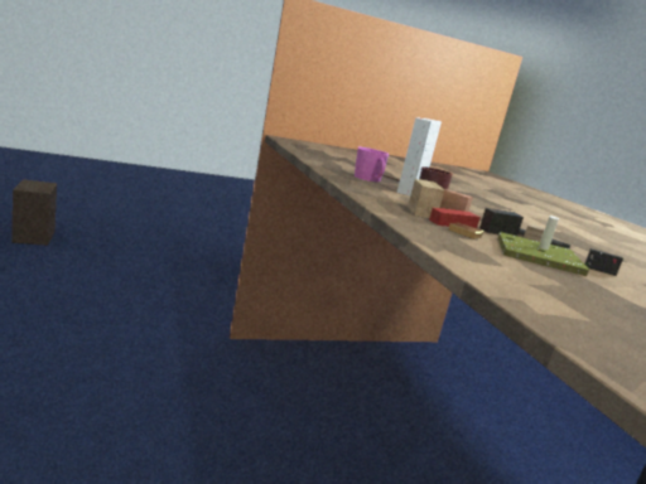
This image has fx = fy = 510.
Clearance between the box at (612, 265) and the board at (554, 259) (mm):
11
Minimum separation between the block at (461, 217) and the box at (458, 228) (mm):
10
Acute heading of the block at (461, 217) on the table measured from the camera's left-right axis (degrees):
20
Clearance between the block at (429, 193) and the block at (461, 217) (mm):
10
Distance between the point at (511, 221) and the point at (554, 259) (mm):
175
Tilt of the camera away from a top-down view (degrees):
73
